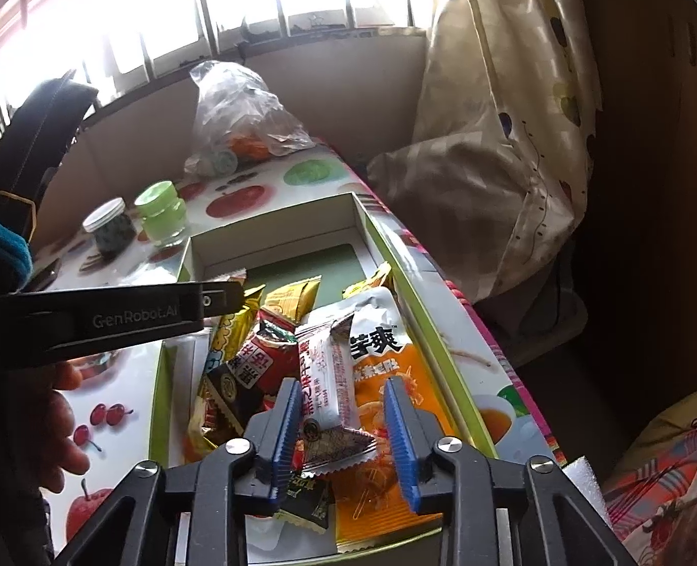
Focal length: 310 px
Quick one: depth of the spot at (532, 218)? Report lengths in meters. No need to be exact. The spot at (532, 218) sits about 0.45 meters away.
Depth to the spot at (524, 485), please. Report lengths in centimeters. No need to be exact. Maybe 6 centimeters.
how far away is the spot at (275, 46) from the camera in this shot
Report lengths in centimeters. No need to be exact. Its depth is about 47 centimeters.
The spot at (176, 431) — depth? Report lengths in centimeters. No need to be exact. I'd say 14 centimeters.
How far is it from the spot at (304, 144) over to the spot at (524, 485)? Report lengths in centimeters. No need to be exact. Approximately 46 centimeters.
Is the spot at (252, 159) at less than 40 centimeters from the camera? no
